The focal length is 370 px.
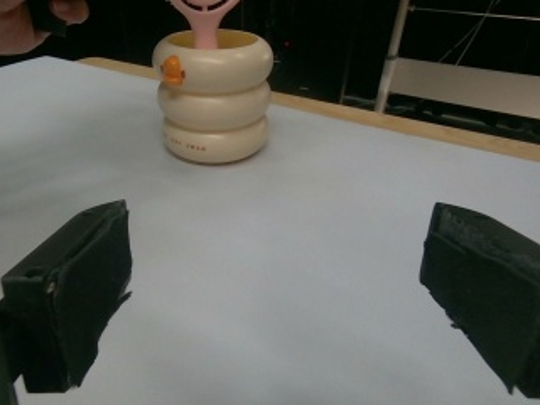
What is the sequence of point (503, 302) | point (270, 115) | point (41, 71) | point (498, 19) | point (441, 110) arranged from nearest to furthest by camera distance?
point (503, 302), point (270, 115), point (41, 71), point (498, 19), point (441, 110)

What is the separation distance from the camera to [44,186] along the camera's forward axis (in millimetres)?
287

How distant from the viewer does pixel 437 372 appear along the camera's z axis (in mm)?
182

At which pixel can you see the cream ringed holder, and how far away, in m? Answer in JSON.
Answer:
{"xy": [213, 97], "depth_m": 0.291}

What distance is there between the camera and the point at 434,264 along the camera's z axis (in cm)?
9.1

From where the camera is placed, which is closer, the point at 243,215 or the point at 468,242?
the point at 468,242

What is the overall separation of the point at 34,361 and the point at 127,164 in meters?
0.282

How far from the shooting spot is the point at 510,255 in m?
0.071

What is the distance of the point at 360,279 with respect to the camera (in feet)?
0.745

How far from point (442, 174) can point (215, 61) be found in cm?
21.8

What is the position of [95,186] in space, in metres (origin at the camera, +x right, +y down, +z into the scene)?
(-0.144, -0.013, 0.291)

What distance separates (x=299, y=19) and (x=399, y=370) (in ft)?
6.473

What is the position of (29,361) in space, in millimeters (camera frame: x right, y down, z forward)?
(-43, 29, 62)

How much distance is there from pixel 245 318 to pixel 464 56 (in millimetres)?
1875

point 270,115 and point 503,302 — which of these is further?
point 270,115

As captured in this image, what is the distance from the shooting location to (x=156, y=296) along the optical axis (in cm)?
20.6

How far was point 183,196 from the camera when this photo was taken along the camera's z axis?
0.941ft

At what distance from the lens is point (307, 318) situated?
0.661 feet
